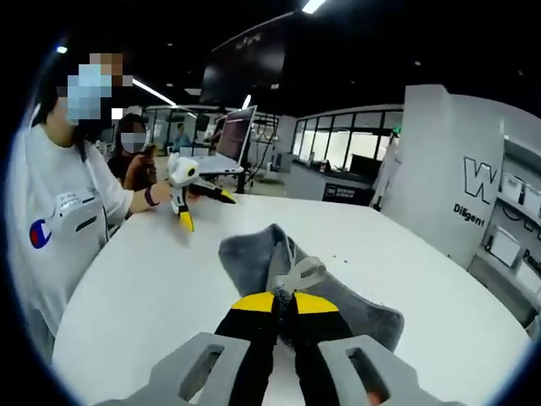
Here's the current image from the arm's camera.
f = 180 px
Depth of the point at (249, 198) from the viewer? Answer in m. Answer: ~0.769 metres
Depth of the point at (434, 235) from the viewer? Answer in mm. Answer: ~1704 millimetres
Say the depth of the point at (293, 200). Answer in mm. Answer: ~863 millimetres
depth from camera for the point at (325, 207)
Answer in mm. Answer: ~855 millimetres
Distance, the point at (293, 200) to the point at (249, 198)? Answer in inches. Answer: ~8.6 inches
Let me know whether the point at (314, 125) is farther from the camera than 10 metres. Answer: no
